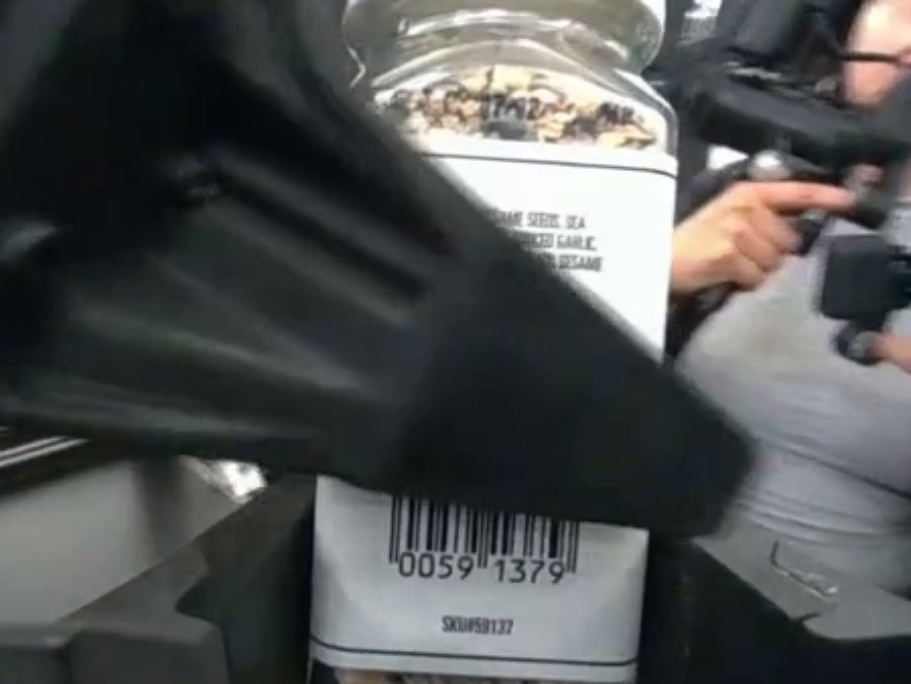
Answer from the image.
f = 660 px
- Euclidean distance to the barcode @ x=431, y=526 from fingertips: 1.2 in
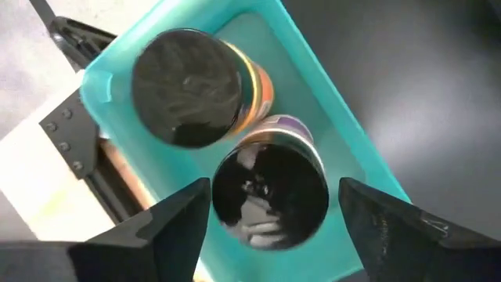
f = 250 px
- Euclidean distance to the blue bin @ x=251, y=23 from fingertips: 5.4 in
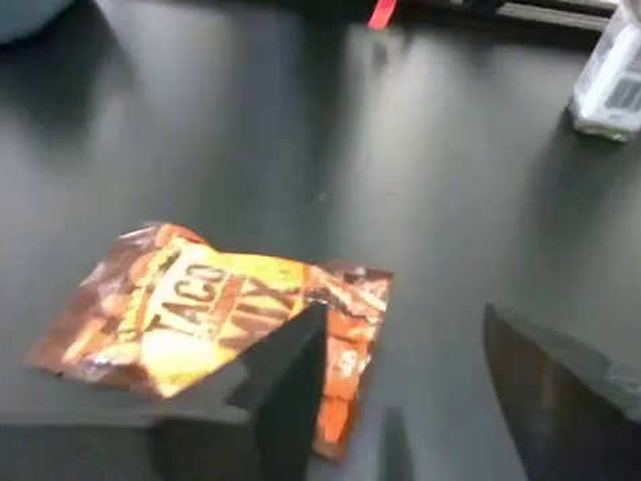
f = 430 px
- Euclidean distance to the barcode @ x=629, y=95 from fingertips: 10.0 in
